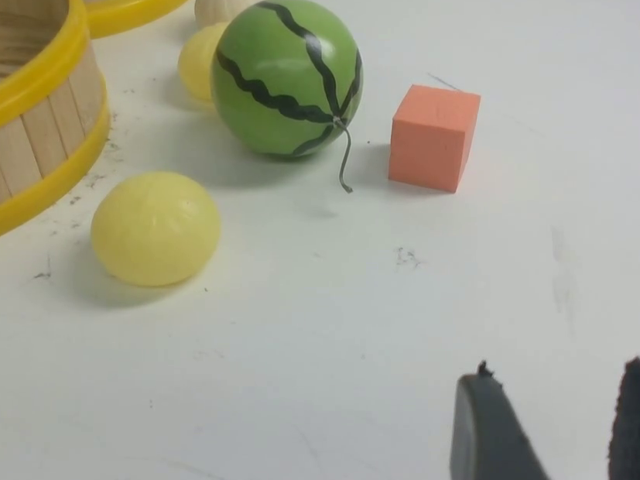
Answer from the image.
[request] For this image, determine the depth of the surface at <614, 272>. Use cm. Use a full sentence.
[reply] Seen from the camera, the surface at <614, 272> lies at a depth of 30.3 cm.
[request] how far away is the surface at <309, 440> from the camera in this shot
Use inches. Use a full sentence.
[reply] The surface at <309, 440> sits 9.6 in from the camera.
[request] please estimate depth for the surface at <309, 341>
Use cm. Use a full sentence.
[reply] The surface at <309, 341> has a depth from the camera of 27.7 cm.
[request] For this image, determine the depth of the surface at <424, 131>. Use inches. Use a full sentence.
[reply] From the viewpoint of this photo, the surface at <424, 131> is 12.8 in away.
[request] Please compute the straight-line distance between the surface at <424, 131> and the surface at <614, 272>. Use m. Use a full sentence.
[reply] The 3D distance between the surface at <424, 131> and the surface at <614, 272> comes to 0.102 m.
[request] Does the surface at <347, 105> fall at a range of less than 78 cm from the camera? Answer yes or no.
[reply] yes
